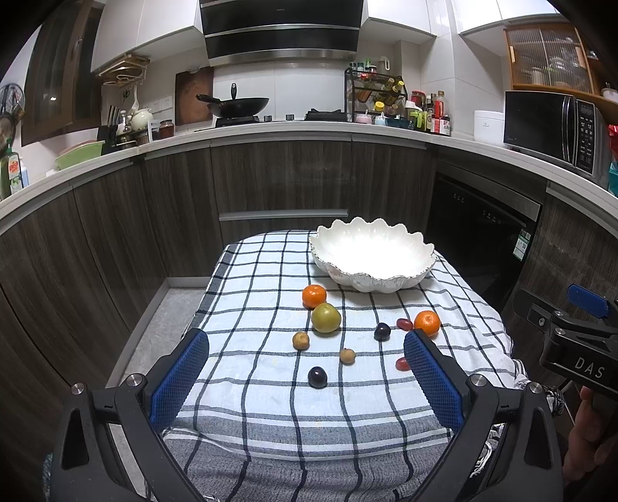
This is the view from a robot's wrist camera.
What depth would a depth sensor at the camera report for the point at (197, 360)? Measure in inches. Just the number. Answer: 3.6
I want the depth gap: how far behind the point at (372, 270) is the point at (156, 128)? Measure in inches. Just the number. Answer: 21.9
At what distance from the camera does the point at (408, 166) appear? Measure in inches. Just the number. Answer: 36.4
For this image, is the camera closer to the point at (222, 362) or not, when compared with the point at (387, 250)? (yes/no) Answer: Yes
